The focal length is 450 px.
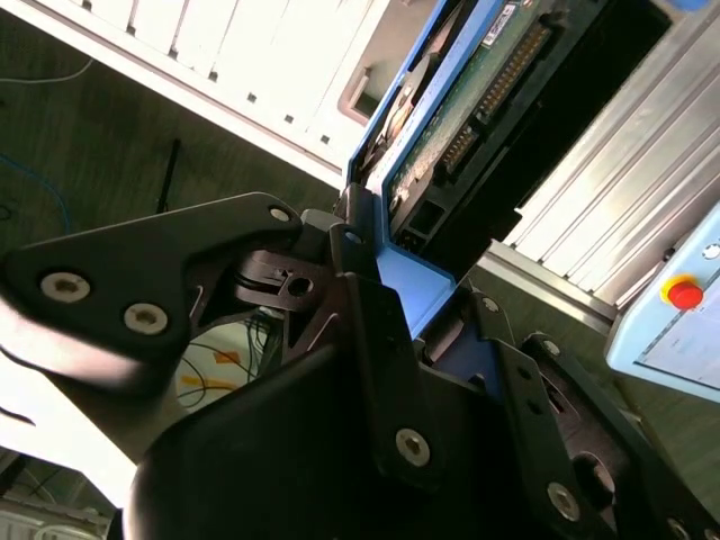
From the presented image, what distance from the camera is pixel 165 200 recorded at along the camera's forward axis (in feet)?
4.228

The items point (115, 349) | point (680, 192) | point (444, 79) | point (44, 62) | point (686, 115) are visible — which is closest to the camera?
point (115, 349)

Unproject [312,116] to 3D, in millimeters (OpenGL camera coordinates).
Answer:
(-45, 147, -432)

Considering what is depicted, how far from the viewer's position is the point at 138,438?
0.213 feet

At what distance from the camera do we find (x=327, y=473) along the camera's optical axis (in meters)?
0.063

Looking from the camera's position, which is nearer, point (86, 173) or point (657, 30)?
point (657, 30)

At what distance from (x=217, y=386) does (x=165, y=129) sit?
88.6 centimetres

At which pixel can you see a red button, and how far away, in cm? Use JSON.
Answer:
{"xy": [683, 293], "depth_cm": 45.5}

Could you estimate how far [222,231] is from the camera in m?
0.095

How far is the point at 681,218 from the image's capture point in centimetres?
47.1

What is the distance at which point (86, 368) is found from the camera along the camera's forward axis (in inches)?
2.53

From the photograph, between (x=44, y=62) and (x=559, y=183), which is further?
(x=44, y=62)

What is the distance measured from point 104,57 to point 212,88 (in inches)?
3.93

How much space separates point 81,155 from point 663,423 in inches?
92.36

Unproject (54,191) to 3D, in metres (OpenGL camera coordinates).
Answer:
(-0.953, 0.238, -1.382)

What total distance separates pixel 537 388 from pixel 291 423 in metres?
0.055

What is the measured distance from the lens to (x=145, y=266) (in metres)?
0.077

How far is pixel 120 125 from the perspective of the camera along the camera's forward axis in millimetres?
1256
